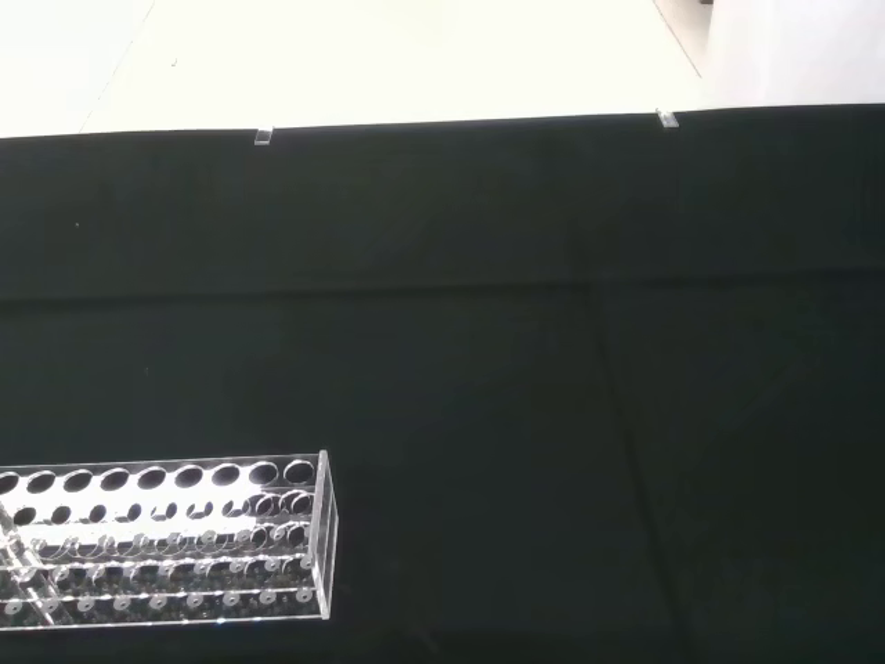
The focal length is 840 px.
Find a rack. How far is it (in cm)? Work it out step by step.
Position in the image: (179, 540)
Opposite edges: (164, 461), (170, 623)
Apparent span = sqrt((170 - 164)^2 + (623 - 461)^2) = 162 px
Actual span: about 10.5 cm
Distance from the camera = focal length * actual span / apparent span = 840 * 10.5 / 162 = 54.4 cm
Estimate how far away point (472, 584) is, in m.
0.57
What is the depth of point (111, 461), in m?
0.66
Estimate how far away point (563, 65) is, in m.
2.53
